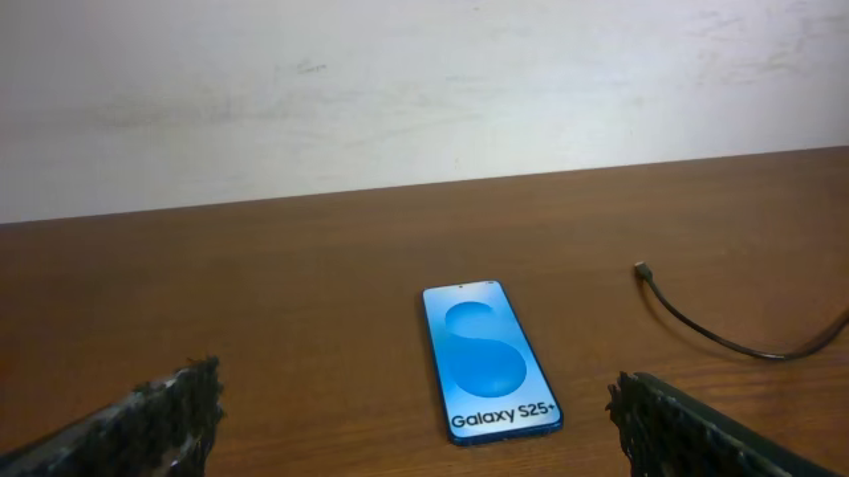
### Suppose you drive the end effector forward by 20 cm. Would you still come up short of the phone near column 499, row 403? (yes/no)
no

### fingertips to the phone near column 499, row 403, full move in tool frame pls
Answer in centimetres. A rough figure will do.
right: 5, then down: 16, then forward: 14

